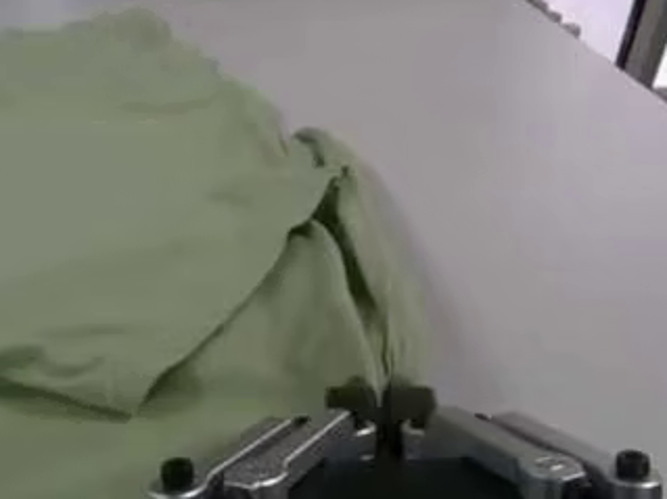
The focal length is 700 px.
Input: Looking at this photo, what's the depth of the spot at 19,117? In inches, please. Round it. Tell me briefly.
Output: The spot at 19,117 is at a depth of 16 in.
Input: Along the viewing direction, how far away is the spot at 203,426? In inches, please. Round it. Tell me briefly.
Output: The camera is separated from the spot at 203,426 by 10 in.
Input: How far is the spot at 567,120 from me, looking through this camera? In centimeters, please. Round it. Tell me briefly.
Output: Looking through the camera, the spot at 567,120 is about 47 cm away.
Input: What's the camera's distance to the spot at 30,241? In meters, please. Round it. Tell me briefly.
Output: Measured from the camera, the spot at 30,241 is 0.32 m away.
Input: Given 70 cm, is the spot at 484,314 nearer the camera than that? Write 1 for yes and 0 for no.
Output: 1
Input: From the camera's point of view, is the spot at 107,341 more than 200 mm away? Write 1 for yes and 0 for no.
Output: 1
